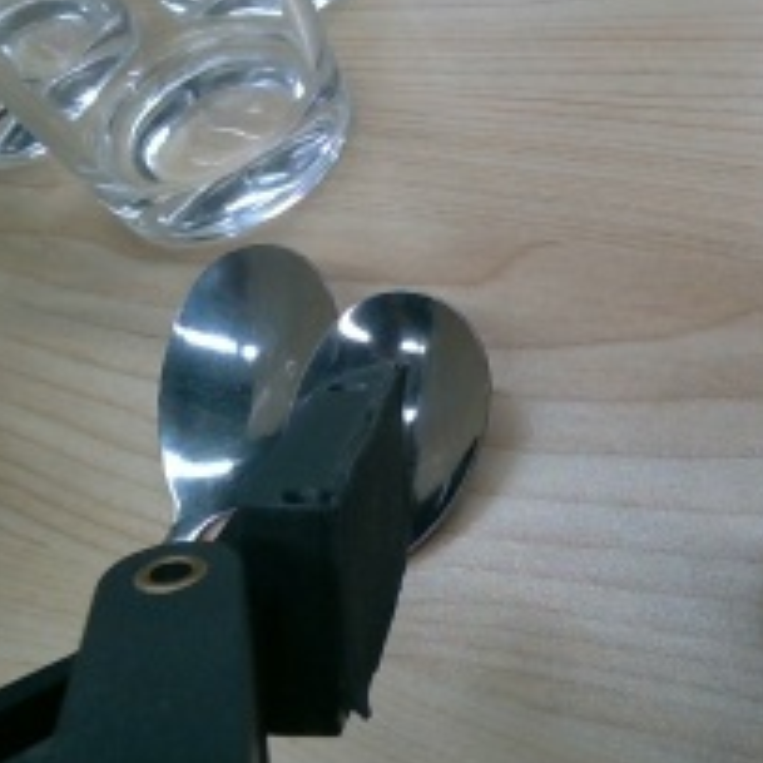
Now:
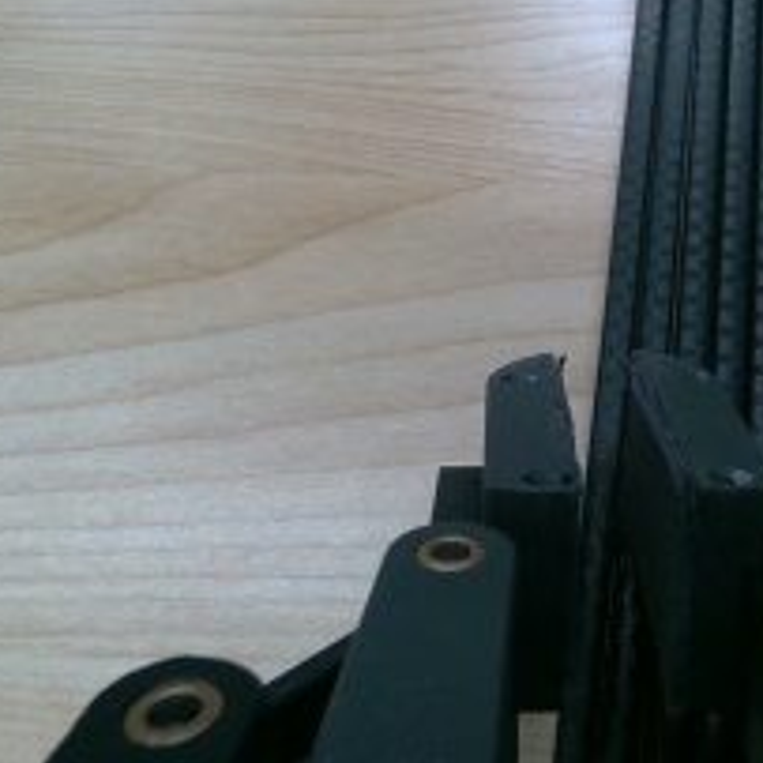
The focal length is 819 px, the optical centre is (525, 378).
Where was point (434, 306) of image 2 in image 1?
out of view
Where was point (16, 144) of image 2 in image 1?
[634, 227]
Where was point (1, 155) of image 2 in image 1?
[621, 237]
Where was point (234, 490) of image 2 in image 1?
out of view
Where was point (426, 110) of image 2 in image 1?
out of view
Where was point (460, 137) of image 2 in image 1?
out of view
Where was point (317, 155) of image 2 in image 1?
out of view
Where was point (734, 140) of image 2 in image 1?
out of view
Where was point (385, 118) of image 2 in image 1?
out of view
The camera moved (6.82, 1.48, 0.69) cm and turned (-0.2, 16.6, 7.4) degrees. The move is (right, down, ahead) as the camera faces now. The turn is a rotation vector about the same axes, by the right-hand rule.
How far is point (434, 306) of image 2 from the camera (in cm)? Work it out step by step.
Match in image 1: out of view, so can't triangulate
Depth ≈ 13.6 cm
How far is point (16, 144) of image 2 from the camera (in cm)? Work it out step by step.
Match in image 1: (634, 227)
Lens distortion: small
Without the rotation = (634, 227) rotated by (0.2, -16.6, -7.4) degrees = (375, 226)
Disparity in x = 375 - 16 = 359 px
Pixels from centre = 375 - 525 = -150 px
Depth = (focal length × move right - pixels from centre × move ahead) / disparity = (819 × 6.82 - (-150) × 0.69) / 359 = (5585.58 - (-103.5)) / 359 = 5689.08 / 359 = 15.8 cm
